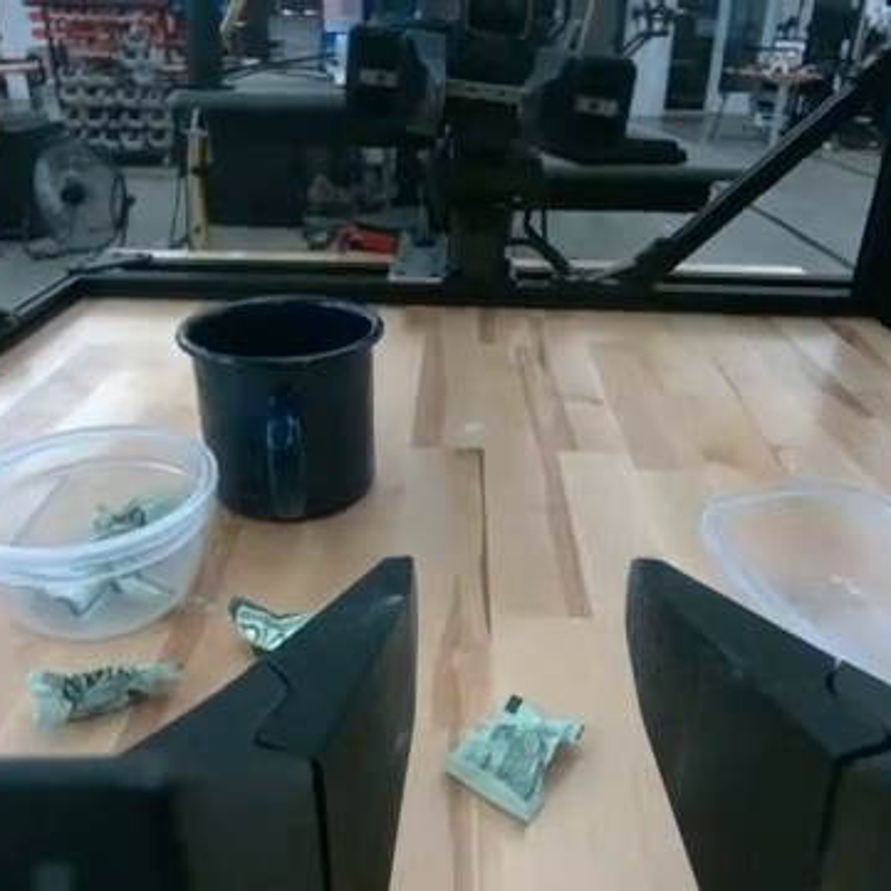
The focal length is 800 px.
Relative to the camera, where is the green-and-white packet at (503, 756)? Axes are x right, y down, z forward; units are meters. (0.018, 0.107, 0.282)
Please state where the black mug is relative to the camera as three numbers (x, y, z) in meters, using axes x right, y down, z forward. (-0.093, -0.038, 0.381)
